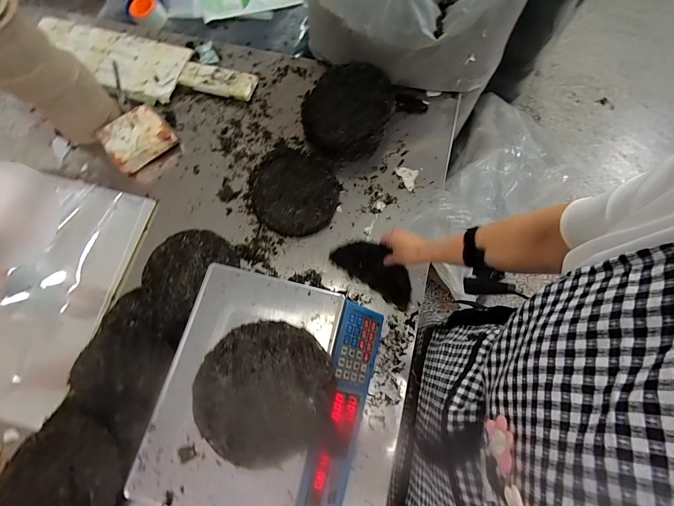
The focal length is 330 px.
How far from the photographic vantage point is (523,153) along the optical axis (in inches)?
46.82

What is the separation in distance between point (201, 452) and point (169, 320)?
0.303 m

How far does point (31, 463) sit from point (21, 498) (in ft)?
0.163

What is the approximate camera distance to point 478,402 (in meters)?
0.383

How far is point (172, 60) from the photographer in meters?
0.942

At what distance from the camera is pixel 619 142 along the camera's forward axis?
1.759 m

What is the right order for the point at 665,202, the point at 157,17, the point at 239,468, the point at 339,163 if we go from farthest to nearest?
the point at 157,17
the point at 339,163
the point at 239,468
the point at 665,202

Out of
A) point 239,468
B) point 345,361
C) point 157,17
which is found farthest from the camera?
point 157,17

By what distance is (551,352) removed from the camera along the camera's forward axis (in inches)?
9.28

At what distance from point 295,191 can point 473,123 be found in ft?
2.929

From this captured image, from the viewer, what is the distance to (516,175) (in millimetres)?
1176

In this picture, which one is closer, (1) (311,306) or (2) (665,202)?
(2) (665,202)

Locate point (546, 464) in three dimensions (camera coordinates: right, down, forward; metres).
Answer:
(0.131, 0.133, 0.209)

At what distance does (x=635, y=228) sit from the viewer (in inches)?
9.72

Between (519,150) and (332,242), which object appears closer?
(332,242)

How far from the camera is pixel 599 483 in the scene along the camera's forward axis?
0.174 meters

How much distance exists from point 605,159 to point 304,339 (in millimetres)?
1972

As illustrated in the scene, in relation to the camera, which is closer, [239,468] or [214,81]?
[239,468]

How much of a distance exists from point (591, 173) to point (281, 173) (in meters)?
1.713

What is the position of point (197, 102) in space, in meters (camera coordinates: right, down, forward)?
(-0.386, -0.419, 0.927)

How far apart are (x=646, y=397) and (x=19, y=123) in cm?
135.8

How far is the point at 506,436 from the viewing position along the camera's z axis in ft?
0.852

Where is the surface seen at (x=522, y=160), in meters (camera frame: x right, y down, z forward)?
(0.658, -0.329, 1.185)
